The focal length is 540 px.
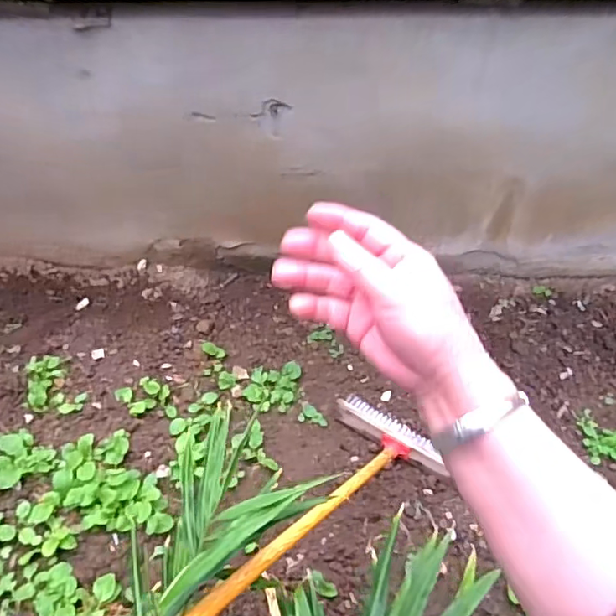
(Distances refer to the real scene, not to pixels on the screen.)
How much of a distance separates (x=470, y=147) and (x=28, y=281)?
50.76 inches

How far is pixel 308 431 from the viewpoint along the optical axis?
143.5 centimetres

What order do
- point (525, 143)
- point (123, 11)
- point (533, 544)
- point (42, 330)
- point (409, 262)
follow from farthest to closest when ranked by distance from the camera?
point (42, 330) → point (525, 143) → point (123, 11) → point (409, 262) → point (533, 544)

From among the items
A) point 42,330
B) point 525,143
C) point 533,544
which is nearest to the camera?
point 533,544

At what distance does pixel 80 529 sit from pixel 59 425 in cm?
24.8

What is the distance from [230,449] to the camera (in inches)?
52.34

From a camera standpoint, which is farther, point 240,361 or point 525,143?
point 240,361

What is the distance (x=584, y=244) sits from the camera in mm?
1648

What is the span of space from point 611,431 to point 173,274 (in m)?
1.28

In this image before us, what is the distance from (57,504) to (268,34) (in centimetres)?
108.8

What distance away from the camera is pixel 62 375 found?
4.404ft

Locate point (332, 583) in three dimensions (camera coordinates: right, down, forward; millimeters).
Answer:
(52, 590, 1190)

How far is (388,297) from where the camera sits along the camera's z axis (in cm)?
32.7

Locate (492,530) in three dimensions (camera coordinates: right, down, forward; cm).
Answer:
(10.5, 12.6, 31.5)

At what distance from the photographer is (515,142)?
1299 millimetres

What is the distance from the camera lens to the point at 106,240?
1596 millimetres

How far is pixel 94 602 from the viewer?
108.3cm

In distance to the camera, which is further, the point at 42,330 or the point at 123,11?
the point at 42,330

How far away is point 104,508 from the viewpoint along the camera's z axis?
1179 mm

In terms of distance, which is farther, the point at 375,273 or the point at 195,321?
the point at 195,321

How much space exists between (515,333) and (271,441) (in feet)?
2.58

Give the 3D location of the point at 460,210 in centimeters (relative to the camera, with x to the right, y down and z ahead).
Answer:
(41.9, -26.8, 148.2)

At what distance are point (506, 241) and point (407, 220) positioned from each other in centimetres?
33.8
